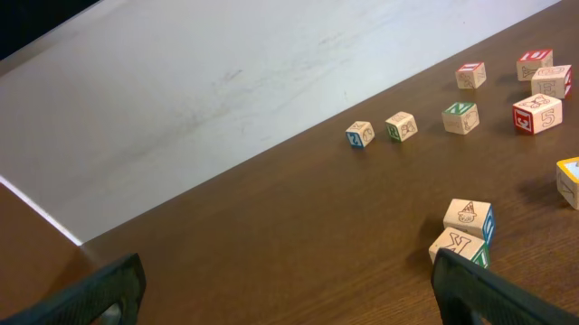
Q: Is the pale block near <537, 112> still farther away than 50 centimeters along the line the tool tip is pointing? (Y/N)
A: N
Q: right of the claw: the pale block near <537, 112>? (Y/N)
A: Y
